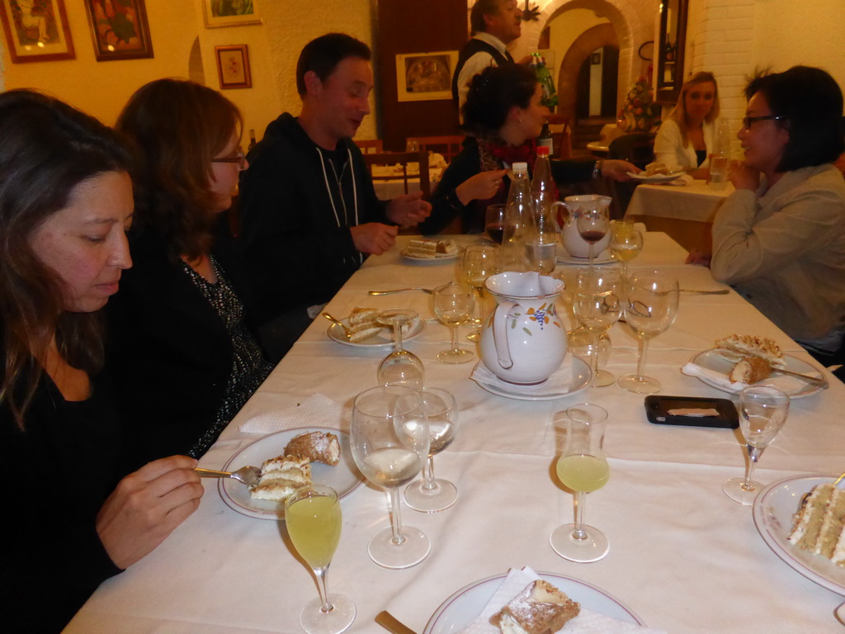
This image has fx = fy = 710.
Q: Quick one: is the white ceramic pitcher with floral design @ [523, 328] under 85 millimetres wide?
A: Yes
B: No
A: B
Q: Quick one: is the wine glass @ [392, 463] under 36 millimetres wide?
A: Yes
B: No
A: B
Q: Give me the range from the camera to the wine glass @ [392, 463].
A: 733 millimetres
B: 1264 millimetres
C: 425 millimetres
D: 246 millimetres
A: A
